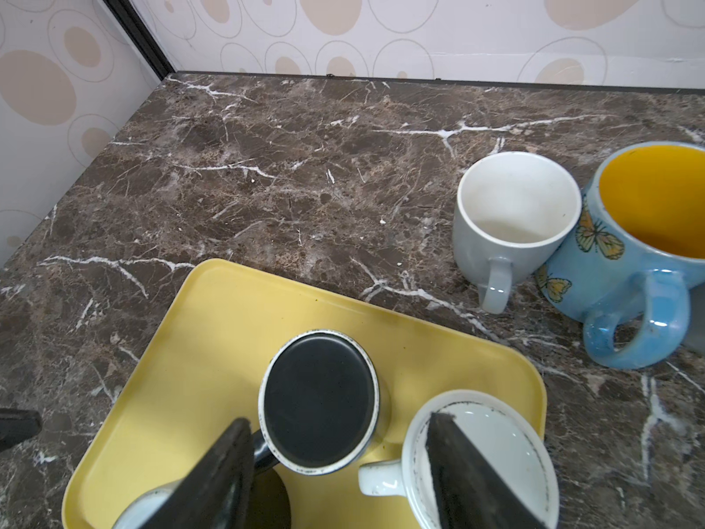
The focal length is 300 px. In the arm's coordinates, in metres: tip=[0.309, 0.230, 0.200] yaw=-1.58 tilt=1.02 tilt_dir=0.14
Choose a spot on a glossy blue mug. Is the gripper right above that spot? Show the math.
Glossy blue mug: at (672, 221)
Spot straight below the gripper: (373, 438)
Gap right in the image ≈ 0.229 m
Gap up in the image ≈ 0.131 m
Image right, in the arm's axes = (cos(yaw), sin(yaw)) = (cos(-1.58), sin(-1.58)) = (-0.009, -1.000)
Image up, in the arm's axes = (-sin(yaw), cos(yaw)) = (1.000, -0.009)
Move = gap right × image right + gap up × image up = 0.229 × (-0.009, -1.000) + 0.131 × (1.000, -0.009) = (0.129, -0.230) m
Target = tip + move = (0.309, 0.230) + (0.129, -0.230) = (0.438, 0.000) m
Length of the move = √(0.129² + (-0.230)²) = 0.264 m
Lined up (within 0.02 m)? 0.264 ≥ 0.02, so no
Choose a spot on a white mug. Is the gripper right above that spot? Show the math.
White mug: at (519, 199)
Spot straight below the gripper: (373, 438)
Gap right in the image ≈ 0.130 m
Gap up in the image ≈ 0.162 m
Image right, in the arm's axes = (cos(yaw), sin(yaw)) = (cos(-1.58), sin(-1.58)) = (-0.009, -1.000)
Image up, in the arm's axes = (-sin(yaw), cos(yaw)) = (1.000, -0.009)
Move = gap right × image right + gap up × image up = 0.130 × (-0.009, -1.000) + 0.162 × (1.000, -0.009) = (0.161, -0.131) m
Target = tip + move = (0.309, 0.230) + (0.161, -0.131) = (0.470, 0.099) m
Length of the move = √(0.161² + (-0.131)²) = 0.208 m
Lined up (within 0.02 m)? 0.208 ≥ 0.02, so no
